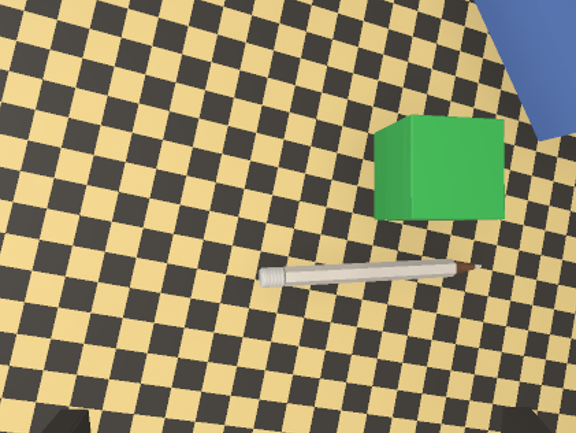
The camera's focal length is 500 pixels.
Prompt: Can you see whether the spot at x=532, y=314 or the spot at x=59, y=187 is farther from the camera?
Response: The spot at x=532, y=314.

Prompt: Between the pencil at x=361, y=271 and the spot at x=285, y=50, how far is it? [mm]
Response: 119 mm.

Prompt: From the camera, how far is the block at x=439, y=169? [mm]
Response: 219 mm.

